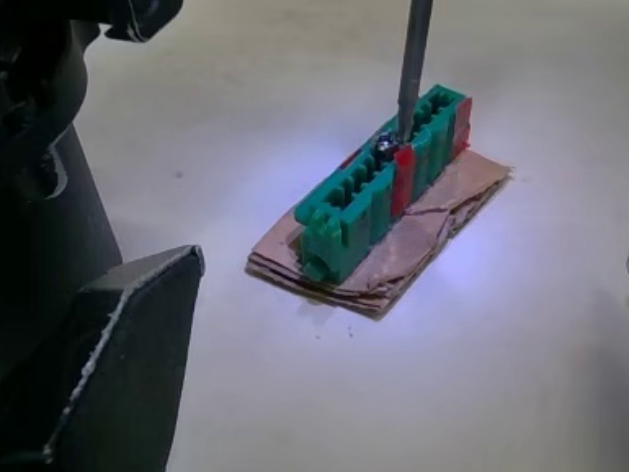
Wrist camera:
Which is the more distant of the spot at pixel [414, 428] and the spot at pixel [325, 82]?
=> That would be the spot at pixel [325, 82].
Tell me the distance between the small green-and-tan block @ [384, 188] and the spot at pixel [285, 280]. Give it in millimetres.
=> approx 24 mm
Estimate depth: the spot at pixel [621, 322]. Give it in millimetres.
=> 105 mm, roughly.
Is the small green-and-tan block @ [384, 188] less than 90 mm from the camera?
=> no
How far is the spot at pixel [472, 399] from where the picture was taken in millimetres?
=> That's 97 mm.
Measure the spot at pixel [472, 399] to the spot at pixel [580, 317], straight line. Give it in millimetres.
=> That's roughly 25 mm.
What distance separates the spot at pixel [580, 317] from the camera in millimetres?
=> Its depth is about 106 mm.
